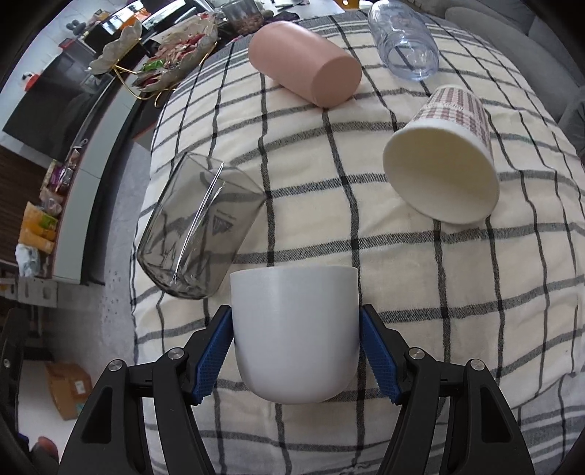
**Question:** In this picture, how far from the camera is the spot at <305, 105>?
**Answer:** 18.3 cm

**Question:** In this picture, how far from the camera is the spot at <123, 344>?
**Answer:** 84.6 cm

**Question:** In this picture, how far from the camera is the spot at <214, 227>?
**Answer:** 14.1 cm

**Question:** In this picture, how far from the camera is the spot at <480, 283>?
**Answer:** 11.3 cm

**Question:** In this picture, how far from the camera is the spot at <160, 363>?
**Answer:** 6.4 cm

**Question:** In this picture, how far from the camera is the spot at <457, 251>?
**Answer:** 12.3 cm

